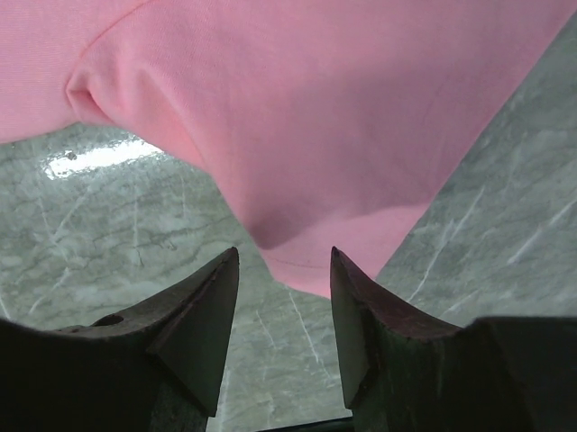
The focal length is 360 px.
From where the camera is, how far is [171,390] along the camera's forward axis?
0.07m

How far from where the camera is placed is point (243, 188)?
0.16 m

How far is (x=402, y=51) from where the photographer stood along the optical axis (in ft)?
0.43

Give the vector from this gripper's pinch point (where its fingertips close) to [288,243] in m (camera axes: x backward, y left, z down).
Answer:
(-0.030, -0.002, -0.004)

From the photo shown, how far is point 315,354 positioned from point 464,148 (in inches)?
6.12

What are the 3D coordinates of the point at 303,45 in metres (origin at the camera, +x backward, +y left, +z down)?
(-0.128, -0.003, -0.062)

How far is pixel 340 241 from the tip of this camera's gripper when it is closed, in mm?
42

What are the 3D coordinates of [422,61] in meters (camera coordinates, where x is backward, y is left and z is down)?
(-0.135, -0.049, -0.059)

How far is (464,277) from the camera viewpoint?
20.0 cm

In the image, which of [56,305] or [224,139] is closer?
[224,139]

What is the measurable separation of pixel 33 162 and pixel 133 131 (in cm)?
4.9

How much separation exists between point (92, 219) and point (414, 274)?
0.17 metres

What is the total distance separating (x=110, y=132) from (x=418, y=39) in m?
0.13

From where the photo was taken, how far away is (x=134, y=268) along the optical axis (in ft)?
0.60

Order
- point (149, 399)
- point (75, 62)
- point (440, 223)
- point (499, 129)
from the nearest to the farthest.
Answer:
1. point (149, 399)
2. point (75, 62)
3. point (499, 129)
4. point (440, 223)

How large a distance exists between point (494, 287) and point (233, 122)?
17.5 centimetres

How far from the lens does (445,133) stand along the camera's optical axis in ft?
0.50

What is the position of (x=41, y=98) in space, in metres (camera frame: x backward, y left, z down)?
(-0.133, 0.097, -0.044)

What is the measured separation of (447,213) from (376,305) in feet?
0.35

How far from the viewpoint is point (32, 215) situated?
0.535 ft

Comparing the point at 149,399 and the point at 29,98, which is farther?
the point at 29,98

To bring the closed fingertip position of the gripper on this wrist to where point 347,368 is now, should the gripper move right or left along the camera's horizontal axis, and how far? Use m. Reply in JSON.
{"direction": "right", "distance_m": 0.020}

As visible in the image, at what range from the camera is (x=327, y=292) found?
0.20m

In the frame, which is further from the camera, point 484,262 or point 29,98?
point 484,262

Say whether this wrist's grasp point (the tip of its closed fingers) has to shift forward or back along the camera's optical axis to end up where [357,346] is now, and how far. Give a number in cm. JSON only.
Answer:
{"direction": "back", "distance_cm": 6.9}

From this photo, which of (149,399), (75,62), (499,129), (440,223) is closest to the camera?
(149,399)

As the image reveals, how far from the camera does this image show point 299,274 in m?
0.19
